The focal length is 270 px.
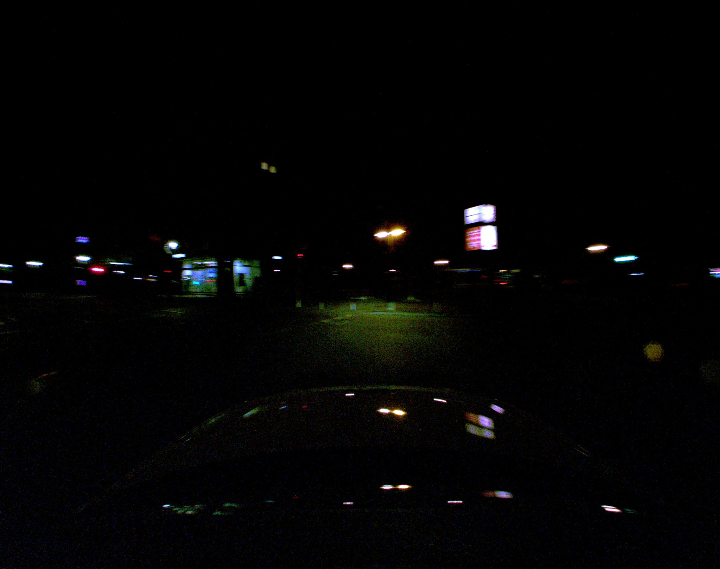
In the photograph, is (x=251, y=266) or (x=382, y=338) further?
(x=251, y=266)

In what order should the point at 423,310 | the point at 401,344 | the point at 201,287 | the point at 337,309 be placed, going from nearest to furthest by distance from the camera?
the point at 401,344
the point at 423,310
the point at 337,309
the point at 201,287

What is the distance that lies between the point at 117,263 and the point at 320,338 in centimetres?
3823

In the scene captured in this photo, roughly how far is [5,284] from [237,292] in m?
55.2

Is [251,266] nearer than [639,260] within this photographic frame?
Yes

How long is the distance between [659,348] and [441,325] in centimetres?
478

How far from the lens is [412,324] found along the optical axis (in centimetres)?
892

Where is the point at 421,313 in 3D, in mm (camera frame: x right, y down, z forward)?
(2260, 1201, 10824)

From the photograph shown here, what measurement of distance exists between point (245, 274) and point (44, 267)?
2432 inches

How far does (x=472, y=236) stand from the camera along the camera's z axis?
14342 millimetres

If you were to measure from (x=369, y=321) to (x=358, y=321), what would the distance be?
41 cm

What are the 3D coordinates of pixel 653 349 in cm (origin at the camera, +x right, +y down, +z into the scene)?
(596, 136, 557)

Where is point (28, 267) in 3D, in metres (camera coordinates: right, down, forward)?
(-68.18, -3.11, 54.58)

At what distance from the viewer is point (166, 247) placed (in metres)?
26.4

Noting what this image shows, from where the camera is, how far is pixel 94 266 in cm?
3796

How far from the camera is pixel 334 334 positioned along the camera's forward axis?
7.42 m

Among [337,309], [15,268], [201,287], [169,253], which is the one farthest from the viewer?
[15,268]

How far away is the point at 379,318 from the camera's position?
10144mm

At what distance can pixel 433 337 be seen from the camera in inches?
273

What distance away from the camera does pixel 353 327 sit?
831cm

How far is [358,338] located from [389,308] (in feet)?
17.4

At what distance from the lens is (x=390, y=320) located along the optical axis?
9.67 metres

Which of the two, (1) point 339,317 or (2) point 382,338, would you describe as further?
(1) point 339,317
